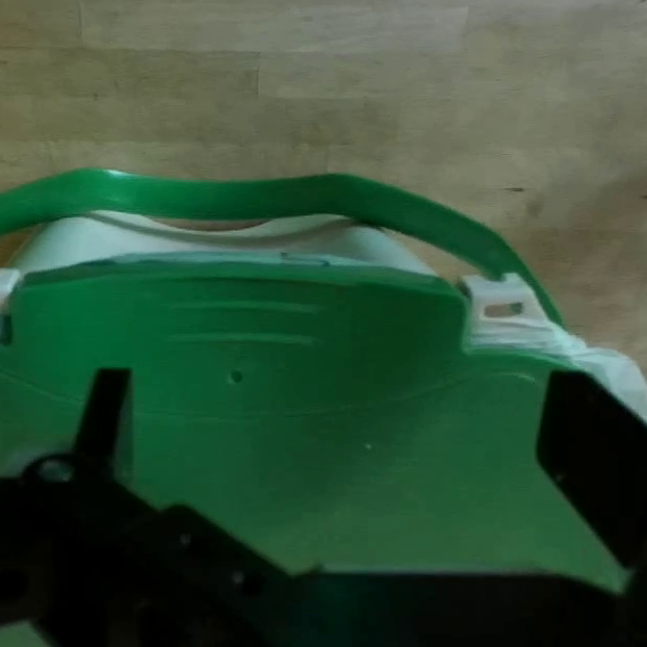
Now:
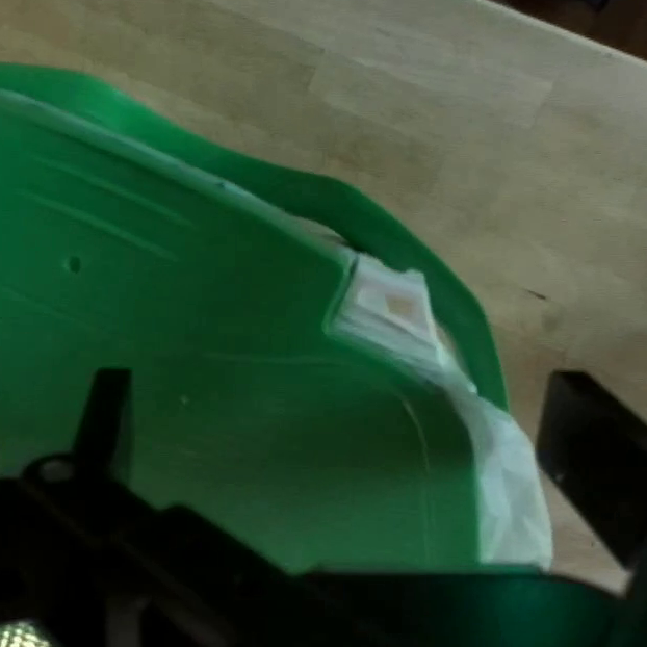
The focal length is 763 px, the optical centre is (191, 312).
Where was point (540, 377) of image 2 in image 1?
[542, 255]
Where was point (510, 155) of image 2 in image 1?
[452, 82]
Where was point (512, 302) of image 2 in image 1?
[496, 203]
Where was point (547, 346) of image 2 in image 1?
[538, 228]
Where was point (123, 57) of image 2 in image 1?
[82, 127]
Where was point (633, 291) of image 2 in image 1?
[594, 154]
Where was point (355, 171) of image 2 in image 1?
[325, 146]
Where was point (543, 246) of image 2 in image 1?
[507, 146]
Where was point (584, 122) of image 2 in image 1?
[504, 30]
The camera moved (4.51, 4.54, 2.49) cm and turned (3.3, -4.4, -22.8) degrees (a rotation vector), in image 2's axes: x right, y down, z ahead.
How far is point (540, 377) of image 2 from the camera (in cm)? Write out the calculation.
In image 1: (542, 255)
Lens distortion: small
Corrected for the turn = (542, 255) rotated by (-3.3, 4.4, 22.8) degrees = (601, 455)
Parallax in y = 455 - 377 = 78 px
Pixels from centre = 455 - 312 = 143 px
Depth = (focal length * move down - pixels from centre * move ahead) / parallax = (763 * 4.54 - 143 * 2.49) / 78 = (3464.02 - 356.07) / 78 = 3107.95 / 78 = 39.8 cm
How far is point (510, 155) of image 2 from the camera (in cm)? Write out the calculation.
In image 1: (452, 82)
Lens distortion: small
Corrected for the turn = (452, 82) rotated by (-3.3, 4.4, 22.8) degrees = (577, 254)
Parallax in y = 254 - 155 = 99 px
Pixels from centre = 254 - 312 = -58 px
Depth = (focal length * move down - pixels from centre * move ahead) / parallax = (763 * 4.54 - (-58) * 2.49) / 99 = (3464.02 - (-144.42)) / 99 = 3608.44 / 99 = 36.4 cm
